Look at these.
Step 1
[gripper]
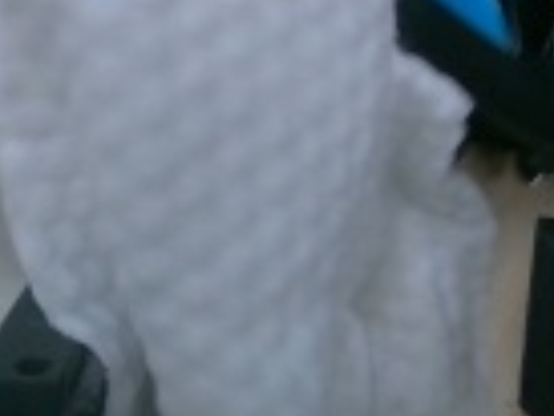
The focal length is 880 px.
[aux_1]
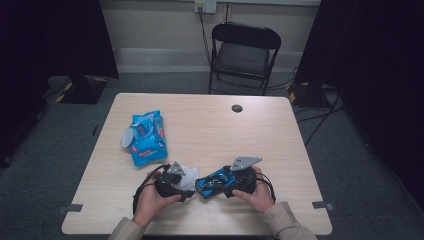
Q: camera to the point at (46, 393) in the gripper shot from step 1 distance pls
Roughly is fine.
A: 7 cm.
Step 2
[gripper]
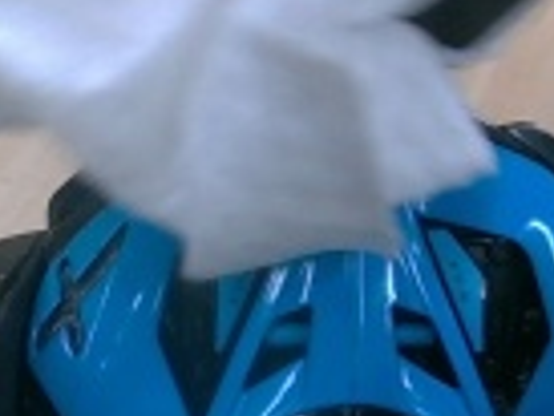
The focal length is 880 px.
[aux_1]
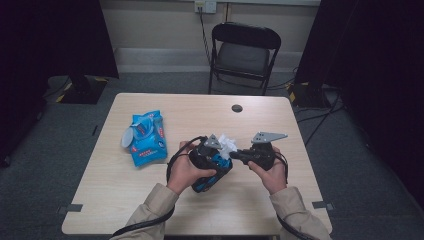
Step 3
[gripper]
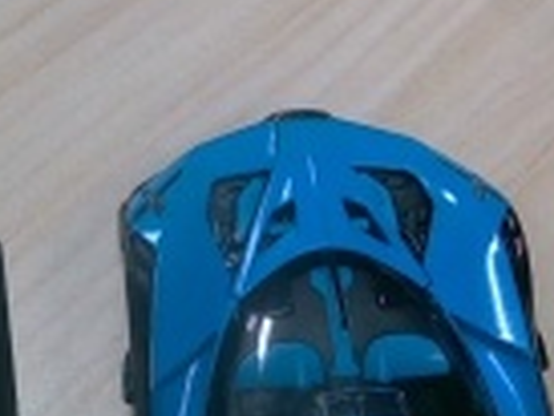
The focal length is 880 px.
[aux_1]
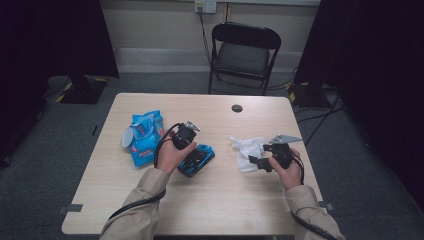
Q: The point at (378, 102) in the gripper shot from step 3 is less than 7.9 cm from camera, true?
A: No.
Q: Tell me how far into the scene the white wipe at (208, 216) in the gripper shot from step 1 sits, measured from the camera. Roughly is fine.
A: 7 cm.
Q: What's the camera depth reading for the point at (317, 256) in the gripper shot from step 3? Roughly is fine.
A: 14 cm.
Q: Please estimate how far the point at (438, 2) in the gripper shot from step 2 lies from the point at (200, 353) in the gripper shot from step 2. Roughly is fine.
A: 4 cm.
